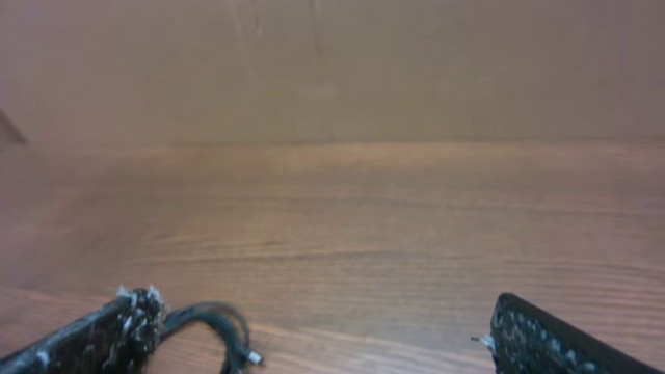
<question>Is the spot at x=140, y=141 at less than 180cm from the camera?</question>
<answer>Yes.</answer>
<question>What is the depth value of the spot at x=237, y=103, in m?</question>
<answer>0.654m.</answer>
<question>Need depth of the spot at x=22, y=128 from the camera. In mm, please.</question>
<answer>841mm.</answer>
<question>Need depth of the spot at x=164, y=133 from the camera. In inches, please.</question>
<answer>29.4in.</answer>
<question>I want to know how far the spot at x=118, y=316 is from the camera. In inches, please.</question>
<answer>2.9in.</answer>
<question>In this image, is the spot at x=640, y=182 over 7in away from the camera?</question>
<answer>Yes.</answer>
